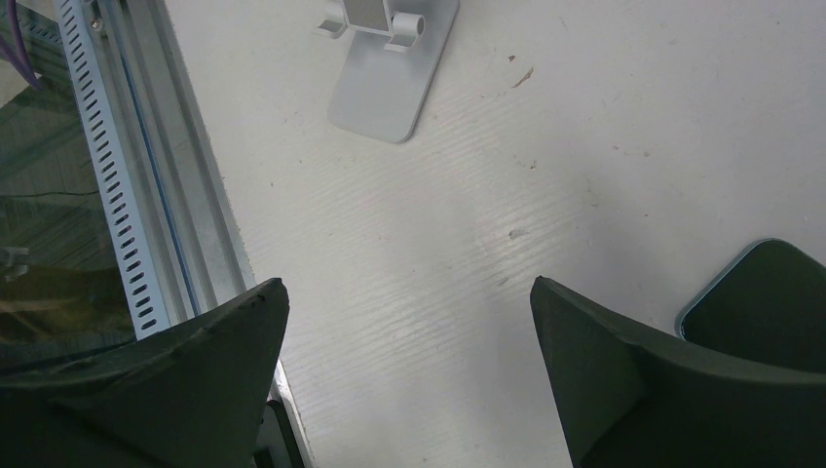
The arm's lateral step to align the jaws with the phone at x=755, y=317 is 180 millimeters to the right.
Projected onto the approach axis, the distance from the fingertips to the phone at x=755, y=317 comes to 25 millimeters.
